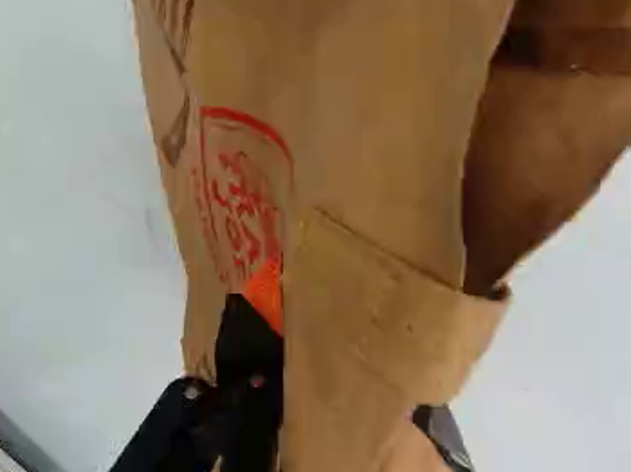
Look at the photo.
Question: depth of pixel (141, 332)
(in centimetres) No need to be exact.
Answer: Approximately 54 centimeters

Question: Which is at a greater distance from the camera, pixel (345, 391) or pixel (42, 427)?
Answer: Pixel (42, 427)

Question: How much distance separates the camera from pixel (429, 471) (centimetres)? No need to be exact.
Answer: Approximately 11 centimeters

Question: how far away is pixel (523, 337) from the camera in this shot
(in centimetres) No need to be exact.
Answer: Approximately 60 centimeters

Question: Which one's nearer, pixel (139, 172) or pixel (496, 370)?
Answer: Pixel (139, 172)

